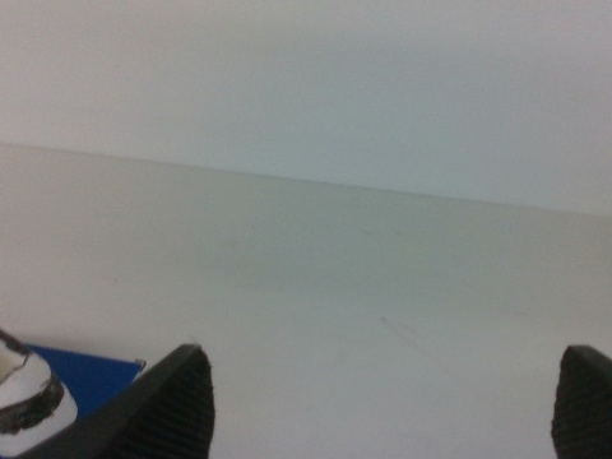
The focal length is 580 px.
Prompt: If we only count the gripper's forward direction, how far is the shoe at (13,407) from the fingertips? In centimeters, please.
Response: 17 cm more.

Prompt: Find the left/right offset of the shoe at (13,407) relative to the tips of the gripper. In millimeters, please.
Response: That's 202 mm to the left.

